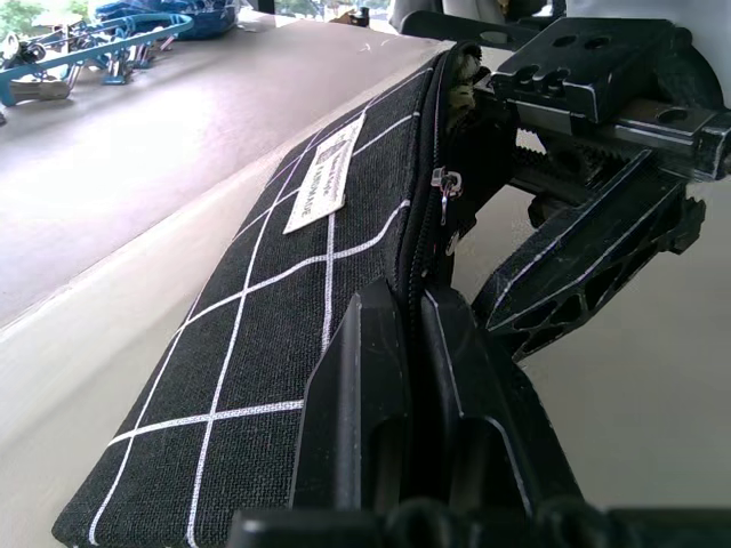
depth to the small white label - 15.6 cm
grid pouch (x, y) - (286, 308)
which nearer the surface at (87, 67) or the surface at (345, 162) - the surface at (345, 162)
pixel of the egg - egg not visible
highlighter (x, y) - not found
